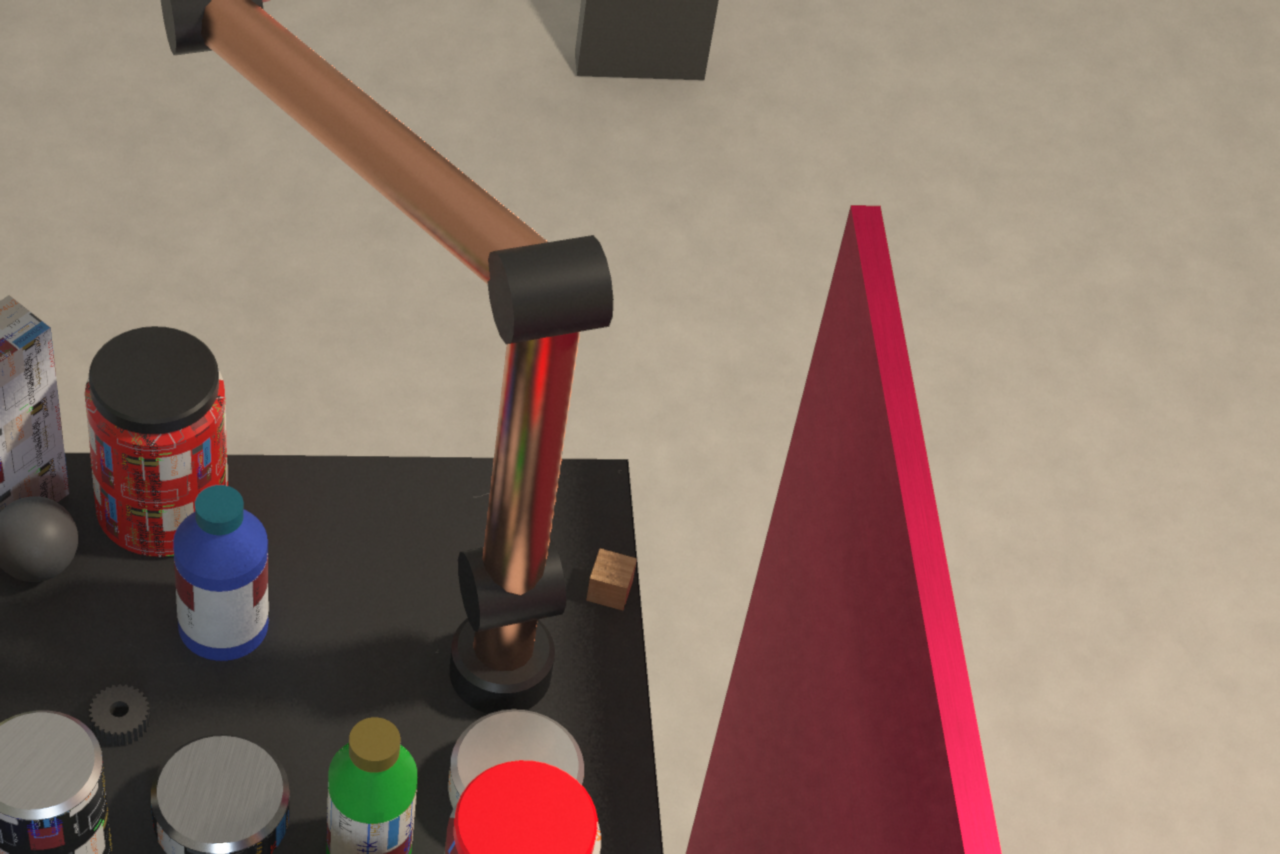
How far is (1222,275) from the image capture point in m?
2.974

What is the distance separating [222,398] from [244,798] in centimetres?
26.2

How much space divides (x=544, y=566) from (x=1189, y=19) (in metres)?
2.024

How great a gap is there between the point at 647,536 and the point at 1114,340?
64.9 centimetres

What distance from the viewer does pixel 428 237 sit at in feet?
9.401

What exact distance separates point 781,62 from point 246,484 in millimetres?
1576

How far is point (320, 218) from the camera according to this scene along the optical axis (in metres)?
2.865

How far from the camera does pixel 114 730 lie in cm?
155.4

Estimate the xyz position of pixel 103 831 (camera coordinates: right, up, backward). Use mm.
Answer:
(-323, -244, -1473)

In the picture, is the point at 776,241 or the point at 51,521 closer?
the point at 51,521

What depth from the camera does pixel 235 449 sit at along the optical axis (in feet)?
8.649

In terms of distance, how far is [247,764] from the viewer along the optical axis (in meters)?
1.526

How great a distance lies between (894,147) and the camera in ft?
10.012

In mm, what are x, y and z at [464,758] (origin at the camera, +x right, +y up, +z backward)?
(-111, -210, -1547)

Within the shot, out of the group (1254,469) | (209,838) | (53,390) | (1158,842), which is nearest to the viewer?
(209,838)

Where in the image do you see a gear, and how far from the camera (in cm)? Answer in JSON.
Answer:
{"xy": [119, 725], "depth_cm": 155.7}

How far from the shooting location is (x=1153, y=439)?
2.793 metres

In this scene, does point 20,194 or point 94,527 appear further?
point 20,194

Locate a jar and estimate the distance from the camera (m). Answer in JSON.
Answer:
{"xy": [153, 434], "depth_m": 1.558}
